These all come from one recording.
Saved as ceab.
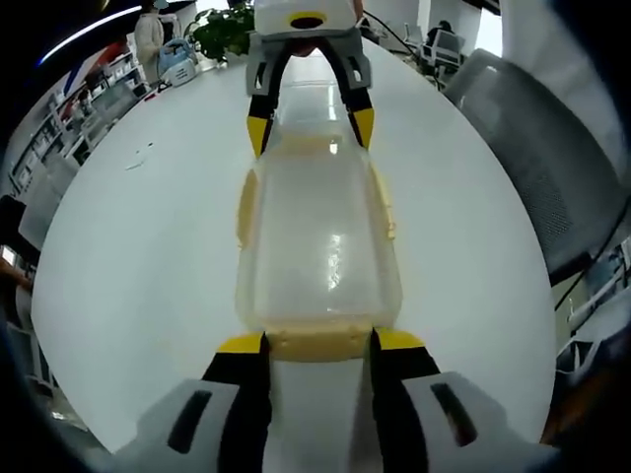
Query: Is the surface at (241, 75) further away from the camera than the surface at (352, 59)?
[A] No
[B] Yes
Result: B
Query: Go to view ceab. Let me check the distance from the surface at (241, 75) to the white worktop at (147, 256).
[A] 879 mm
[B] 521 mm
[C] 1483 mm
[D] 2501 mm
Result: B
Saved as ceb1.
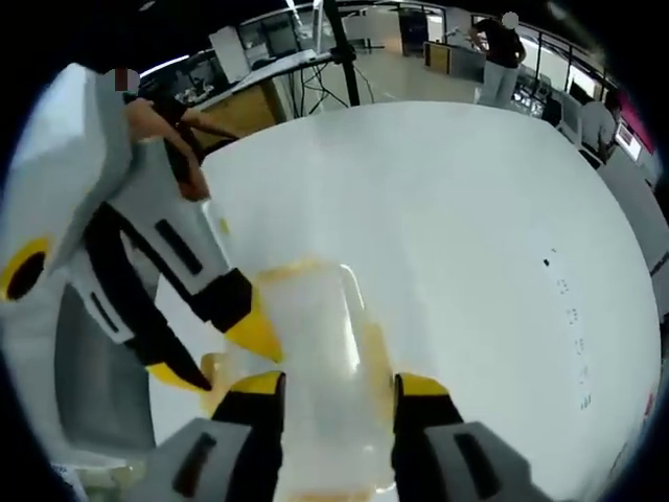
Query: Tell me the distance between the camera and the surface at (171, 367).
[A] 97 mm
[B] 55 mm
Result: A
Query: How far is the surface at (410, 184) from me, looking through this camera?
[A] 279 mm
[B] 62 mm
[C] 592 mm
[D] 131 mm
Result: A
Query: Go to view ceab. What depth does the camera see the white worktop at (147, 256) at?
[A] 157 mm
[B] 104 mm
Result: A
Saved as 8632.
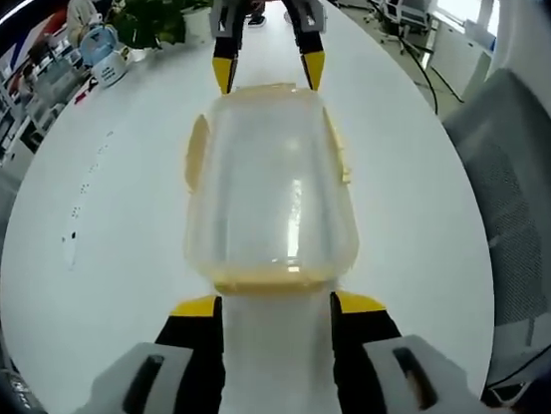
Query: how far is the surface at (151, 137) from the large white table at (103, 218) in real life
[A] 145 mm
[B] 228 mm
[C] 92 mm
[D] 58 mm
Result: A
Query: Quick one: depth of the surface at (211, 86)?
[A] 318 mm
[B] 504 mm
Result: A
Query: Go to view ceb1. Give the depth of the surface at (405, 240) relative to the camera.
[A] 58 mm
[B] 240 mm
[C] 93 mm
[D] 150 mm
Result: B
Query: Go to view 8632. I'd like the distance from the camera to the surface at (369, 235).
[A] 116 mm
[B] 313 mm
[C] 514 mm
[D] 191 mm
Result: D
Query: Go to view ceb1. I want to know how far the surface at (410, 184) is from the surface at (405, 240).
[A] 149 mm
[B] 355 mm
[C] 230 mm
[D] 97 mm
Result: D
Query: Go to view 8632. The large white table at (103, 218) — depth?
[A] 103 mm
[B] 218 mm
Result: B
